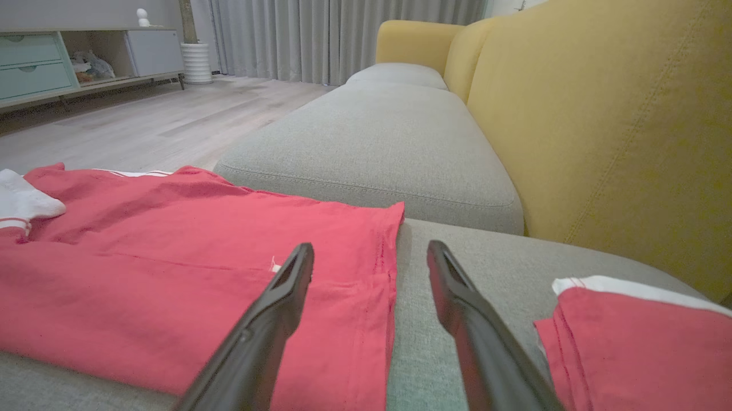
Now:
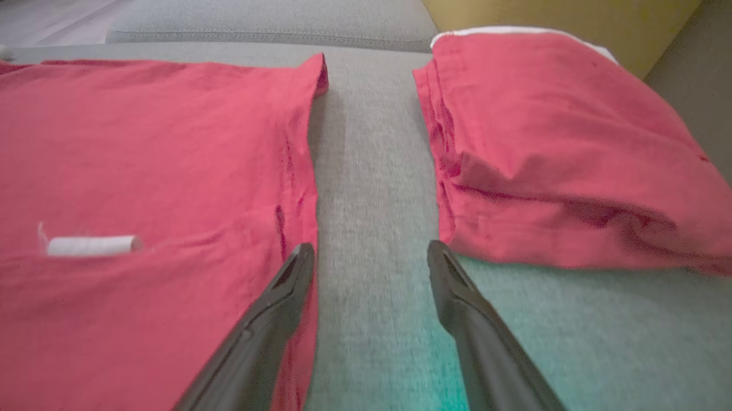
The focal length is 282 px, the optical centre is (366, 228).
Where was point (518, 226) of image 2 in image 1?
out of view
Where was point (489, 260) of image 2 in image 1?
out of view
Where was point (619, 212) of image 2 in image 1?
out of view
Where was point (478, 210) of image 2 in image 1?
out of view
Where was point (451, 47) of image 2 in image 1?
[587, 312]
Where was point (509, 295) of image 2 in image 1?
out of view
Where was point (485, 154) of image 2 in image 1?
out of view
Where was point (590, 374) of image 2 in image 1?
out of view
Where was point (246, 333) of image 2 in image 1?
on the gripper
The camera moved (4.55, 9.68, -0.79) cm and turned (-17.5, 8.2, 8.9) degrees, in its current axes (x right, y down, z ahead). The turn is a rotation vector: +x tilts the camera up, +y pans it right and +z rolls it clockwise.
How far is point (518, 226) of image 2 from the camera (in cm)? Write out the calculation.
In image 1: out of view, so can't triangulate
Depth by eye ≈ 11.6 cm
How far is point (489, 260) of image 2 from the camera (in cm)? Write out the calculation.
In image 1: out of view, so can't triangulate
Depth by eye ≈ 11.5 cm
